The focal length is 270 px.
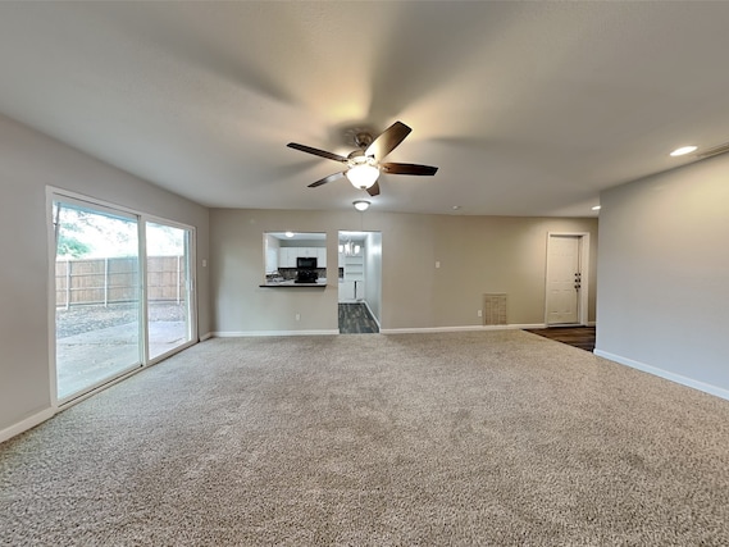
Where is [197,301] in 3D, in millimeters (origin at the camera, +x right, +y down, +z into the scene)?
(-2818, 479, 4599)

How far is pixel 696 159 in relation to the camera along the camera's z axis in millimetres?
2826

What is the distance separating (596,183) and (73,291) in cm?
594

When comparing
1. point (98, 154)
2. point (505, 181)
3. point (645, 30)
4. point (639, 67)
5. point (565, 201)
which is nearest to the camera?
point (645, 30)

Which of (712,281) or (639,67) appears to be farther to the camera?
(712,281)

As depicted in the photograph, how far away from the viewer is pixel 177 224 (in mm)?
4026

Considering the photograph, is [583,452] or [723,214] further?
[723,214]

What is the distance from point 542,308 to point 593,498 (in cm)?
499

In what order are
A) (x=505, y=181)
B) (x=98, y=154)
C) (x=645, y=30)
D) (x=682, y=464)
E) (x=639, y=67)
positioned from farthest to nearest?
(x=505, y=181) → (x=98, y=154) → (x=682, y=464) → (x=639, y=67) → (x=645, y=30)

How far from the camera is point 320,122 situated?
1.99m

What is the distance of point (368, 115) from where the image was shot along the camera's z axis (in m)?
1.91

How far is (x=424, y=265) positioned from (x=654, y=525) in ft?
14.3

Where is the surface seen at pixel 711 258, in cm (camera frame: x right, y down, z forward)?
(351, -15, 280)

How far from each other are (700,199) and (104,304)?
21.0 ft

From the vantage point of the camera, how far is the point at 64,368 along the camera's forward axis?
99.2 inches

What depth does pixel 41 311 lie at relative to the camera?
223 cm

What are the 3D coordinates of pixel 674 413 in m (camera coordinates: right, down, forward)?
(2.69, 1.22, 2.40)

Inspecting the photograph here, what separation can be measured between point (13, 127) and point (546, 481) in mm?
4380

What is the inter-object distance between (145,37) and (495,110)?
2.01m

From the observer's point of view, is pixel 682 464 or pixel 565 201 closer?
pixel 682 464

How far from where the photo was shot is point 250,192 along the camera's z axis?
12.7 ft

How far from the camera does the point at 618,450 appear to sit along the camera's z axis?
6.24 feet

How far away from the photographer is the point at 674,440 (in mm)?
2021
